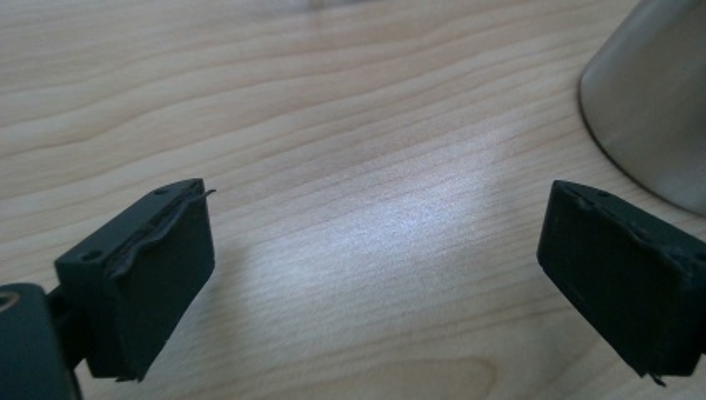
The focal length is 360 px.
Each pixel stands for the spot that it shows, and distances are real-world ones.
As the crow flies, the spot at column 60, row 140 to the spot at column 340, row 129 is 0.10 m.
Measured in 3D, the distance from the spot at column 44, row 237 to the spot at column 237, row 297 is 0.06 m.
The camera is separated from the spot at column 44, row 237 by 0.11 m.
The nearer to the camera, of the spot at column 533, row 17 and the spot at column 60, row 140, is the spot at column 60, row 140.
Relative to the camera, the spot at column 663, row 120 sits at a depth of 0.11 m.
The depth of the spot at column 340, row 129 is 0.13 m.
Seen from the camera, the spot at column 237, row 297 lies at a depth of 0.10 m.
